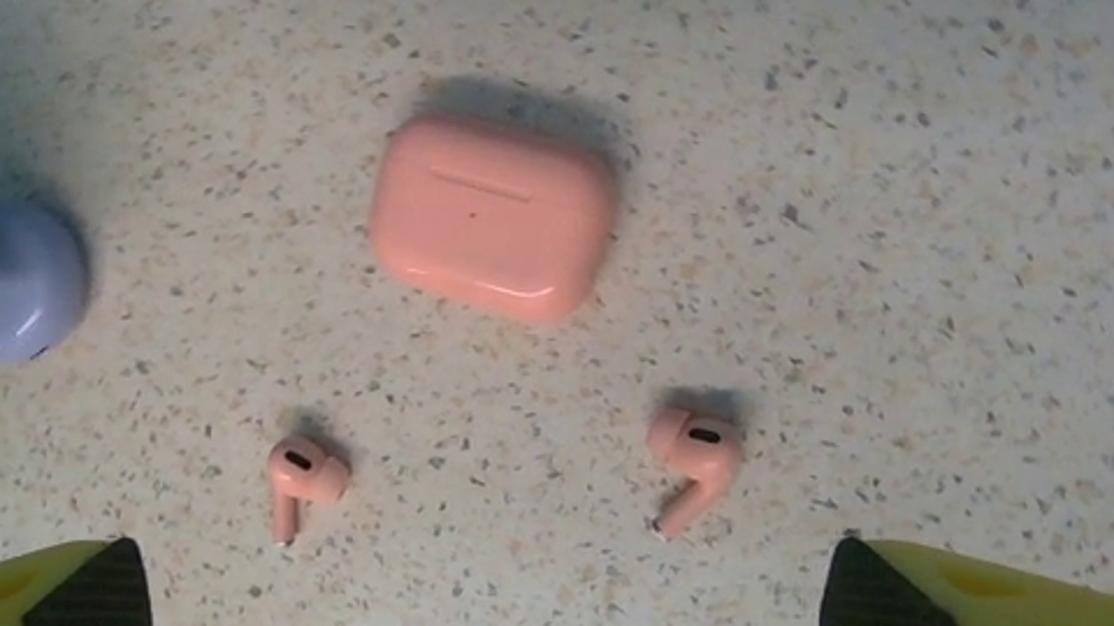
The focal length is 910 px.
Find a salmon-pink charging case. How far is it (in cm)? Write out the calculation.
Pixel: (495, 216)
Edges: (376, 184), (603, 249)
Size in pixels = √((603 − 376)² + (249 − 184)²) = 236 px
Actual size ≈ 5.8 cm
Distance = focal length × actual size ÷ size in pixels = 910 × 5.8 ÷ 236 = 22.4 cm
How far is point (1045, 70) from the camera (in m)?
0.194
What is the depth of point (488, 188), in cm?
21.4
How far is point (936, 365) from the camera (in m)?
0.203
